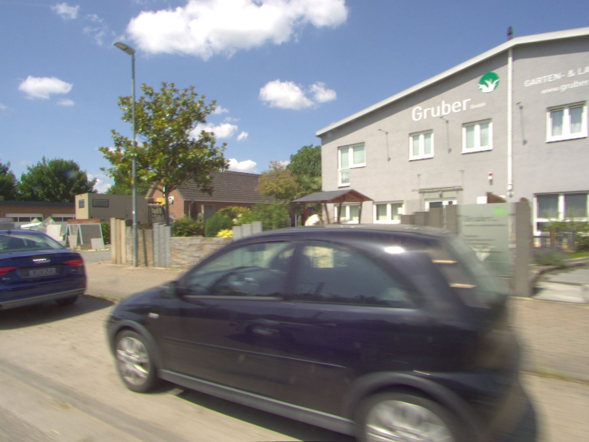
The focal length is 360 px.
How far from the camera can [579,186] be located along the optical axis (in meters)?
13.1

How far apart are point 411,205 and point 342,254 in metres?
16.1

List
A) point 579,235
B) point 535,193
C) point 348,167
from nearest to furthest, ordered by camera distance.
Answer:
point 579,235
point 535,193
point 348,167

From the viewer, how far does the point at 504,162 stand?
14769mm

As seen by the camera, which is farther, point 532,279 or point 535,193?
point 535,193

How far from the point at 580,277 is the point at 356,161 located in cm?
1319

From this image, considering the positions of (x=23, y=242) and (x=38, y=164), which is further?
(x=38, y=164)

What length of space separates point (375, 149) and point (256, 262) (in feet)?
52.2

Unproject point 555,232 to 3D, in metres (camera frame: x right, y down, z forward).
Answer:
(7.92, 0.33, 10.95)

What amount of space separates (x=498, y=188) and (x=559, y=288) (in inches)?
365

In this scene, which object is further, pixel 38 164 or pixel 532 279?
pixel 38 164

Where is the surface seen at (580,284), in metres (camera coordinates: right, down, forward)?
(5.52, 1.19, 6.96)

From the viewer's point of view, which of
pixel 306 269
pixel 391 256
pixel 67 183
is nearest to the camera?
pixel 391 256

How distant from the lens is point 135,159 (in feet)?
36.9

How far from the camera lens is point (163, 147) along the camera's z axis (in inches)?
461

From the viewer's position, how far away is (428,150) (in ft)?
56.2

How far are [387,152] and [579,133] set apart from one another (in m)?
7.68

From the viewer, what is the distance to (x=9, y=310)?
6.46 metres

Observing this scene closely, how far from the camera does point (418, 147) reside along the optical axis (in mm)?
17477

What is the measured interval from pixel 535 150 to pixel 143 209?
24546 millimetres

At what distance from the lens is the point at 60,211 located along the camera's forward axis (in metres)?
33.6

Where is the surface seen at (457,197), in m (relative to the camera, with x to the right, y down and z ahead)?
(7.22, -0.97, 16.04)

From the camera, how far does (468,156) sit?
51.6ft
